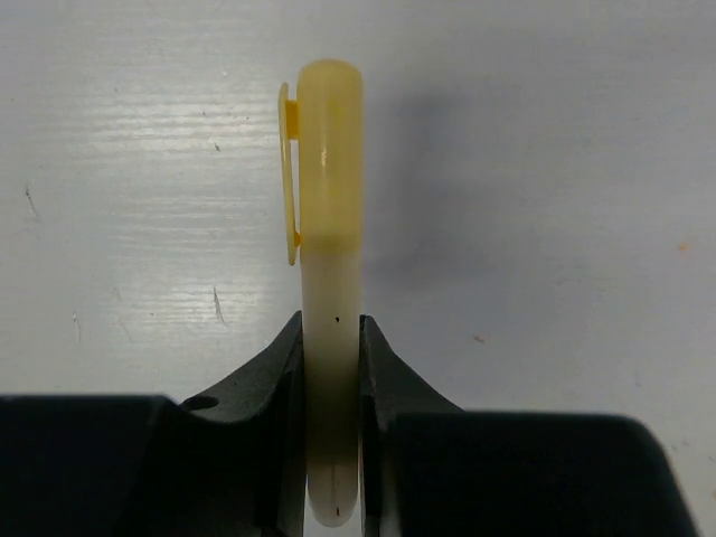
Work out how far the yellow pen is from the camera's viewpoint.
9.0 cm

Can you confirm the jaws are lined up with the yellow pen to within 4 cm? True or false?
False

